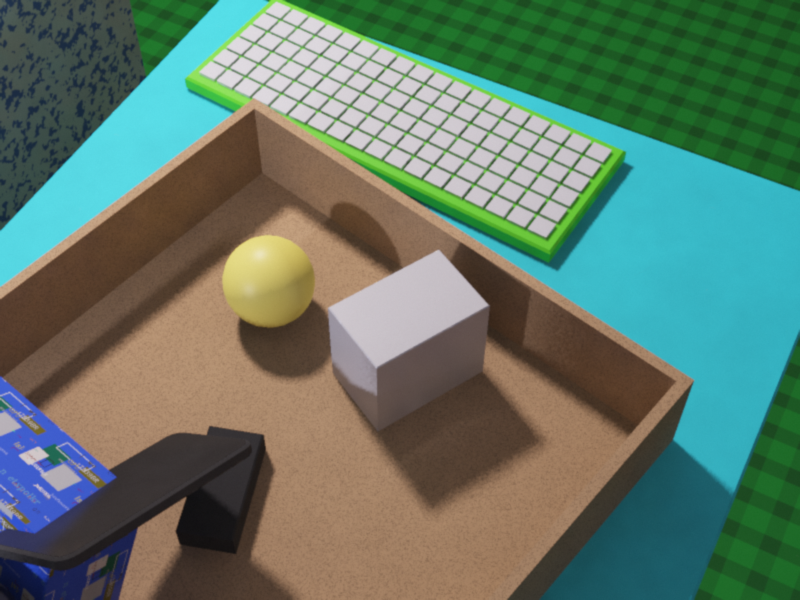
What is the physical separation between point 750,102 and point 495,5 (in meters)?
0.524

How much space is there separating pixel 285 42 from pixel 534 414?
16.60 inches

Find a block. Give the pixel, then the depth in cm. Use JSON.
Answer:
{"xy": [222, 500], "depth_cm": 79.1}

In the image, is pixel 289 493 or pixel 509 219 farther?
pixel 509 219

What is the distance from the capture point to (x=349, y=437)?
845mm

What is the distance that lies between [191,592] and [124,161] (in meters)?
0.391

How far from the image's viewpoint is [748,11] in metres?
2.364

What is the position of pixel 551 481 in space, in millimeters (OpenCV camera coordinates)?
(102, 123, 825)

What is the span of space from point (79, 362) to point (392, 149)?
0.997 feet

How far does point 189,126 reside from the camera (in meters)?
1.032

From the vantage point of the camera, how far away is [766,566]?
1663 mm

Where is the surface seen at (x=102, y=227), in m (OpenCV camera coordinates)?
(-0.212, -0.052, 0.871)

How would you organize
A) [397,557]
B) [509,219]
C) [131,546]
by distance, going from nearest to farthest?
[131,546] → [397,557] → [509,219]

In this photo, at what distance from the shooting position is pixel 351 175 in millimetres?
903

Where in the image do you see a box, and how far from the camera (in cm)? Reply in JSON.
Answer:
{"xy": [408, 339], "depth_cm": 79.8}

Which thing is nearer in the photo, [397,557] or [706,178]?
[397,557]

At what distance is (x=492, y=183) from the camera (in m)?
0.971

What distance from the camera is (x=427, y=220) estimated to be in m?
0.871

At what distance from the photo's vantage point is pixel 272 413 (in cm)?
85.7
